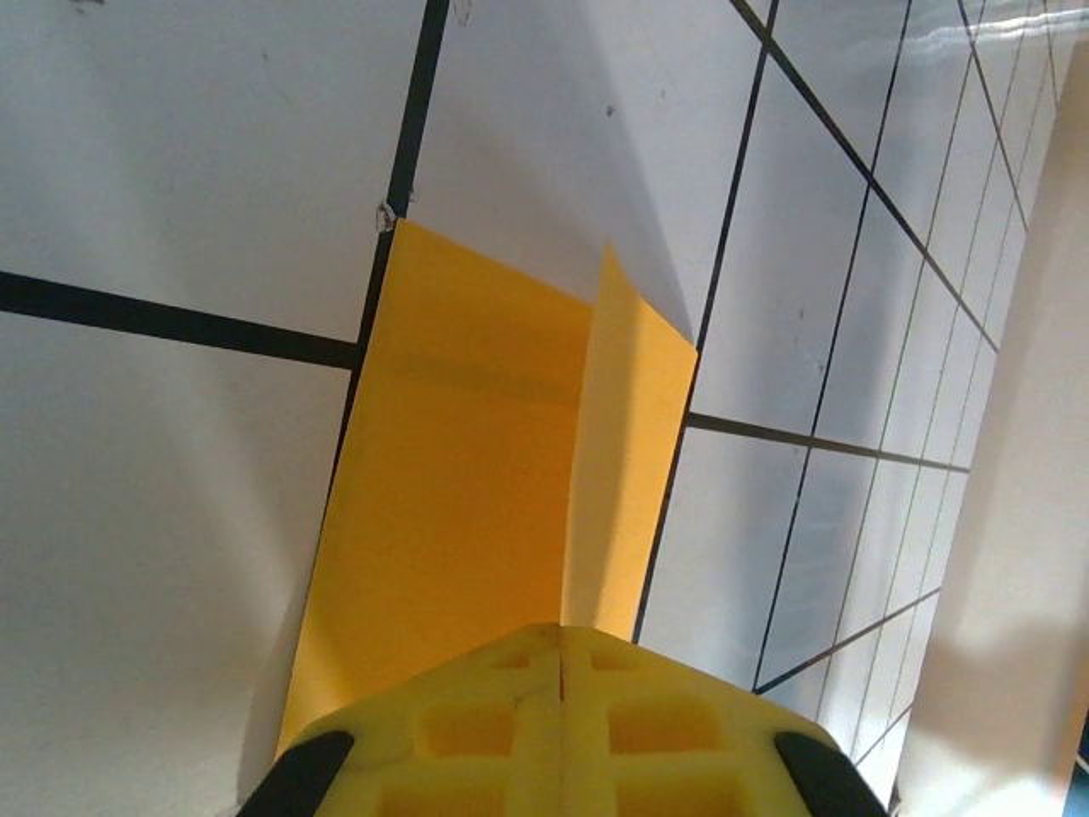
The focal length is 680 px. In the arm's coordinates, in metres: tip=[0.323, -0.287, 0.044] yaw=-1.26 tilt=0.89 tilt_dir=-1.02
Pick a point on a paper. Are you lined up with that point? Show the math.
Paper: at (494, 479)
Going straight down, the gripper lands at: (403, 581)
Offset right in the picture ~ 0.021 m
Offset up in the picture ~ 0.013 m
Picture right, in the arm's axes = (cos(yaw), sin(yaw)) = (cos(-1.26), sin(-1.26)) = (0.306, -0.952)
Picture up, in the arm's axes = (-sin(yaw), cos(yaw)) = (0.952, 0.306)
Move = offset right * picture right + offset up * picture up = 0.021 * (0.306, -0.952) + 0.013 * (0.952, 0.306) = (0.019, -0.016) m
New position = tip + move = (0.323, -0.287) + (0.019, -0.016) = (0.342, -0.303) m
Distance to move = sqrt(0.019**2 + (-0.016)**2) = 0.025 m
Lined up (within 0.02 m)? 0.025 >= 0.02, so no
